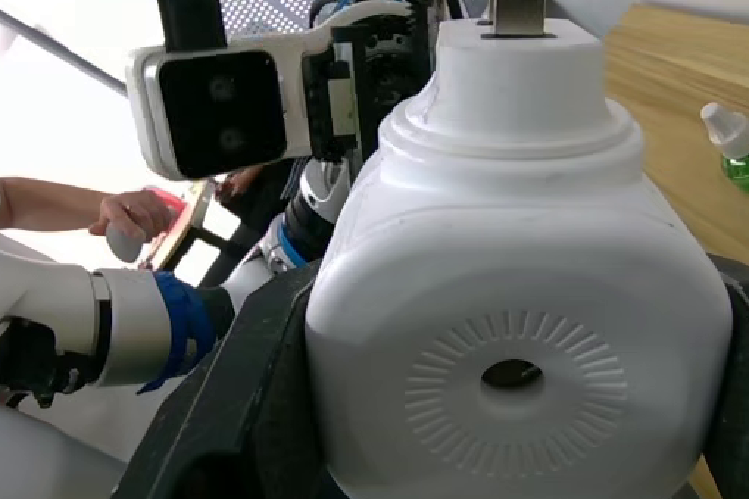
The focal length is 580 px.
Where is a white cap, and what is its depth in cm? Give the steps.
Position in the image: (735, 134)
Edges: (713, 143), (741, 115)
Span in the image = √((741 - 713)² + (143 - 115)²) = 40 px
Actual span ≈ 2.5 cm
Depth = focal length × actual span / span in the image = 580 × 2.5 / 40 = 36.2 cm
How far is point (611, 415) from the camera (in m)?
0.078
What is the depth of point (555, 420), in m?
0.079
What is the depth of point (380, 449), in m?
0.081
